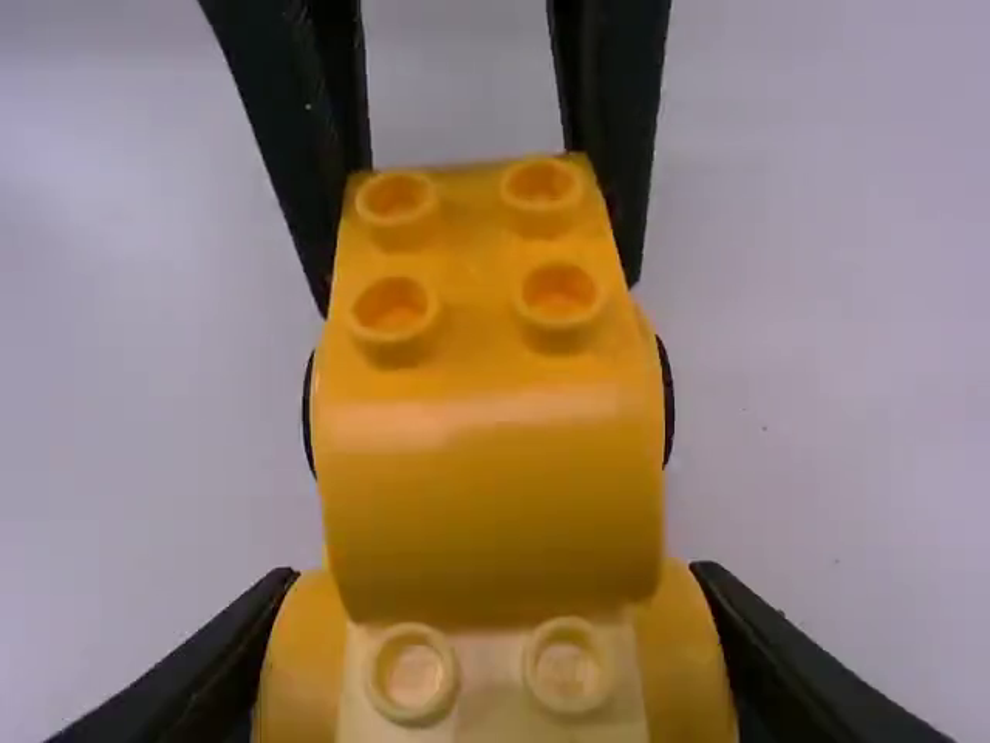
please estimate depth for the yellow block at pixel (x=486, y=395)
Approximately 5.7 centimeters.
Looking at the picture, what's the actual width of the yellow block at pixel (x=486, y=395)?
I'd estimate 3.3 centimeters.
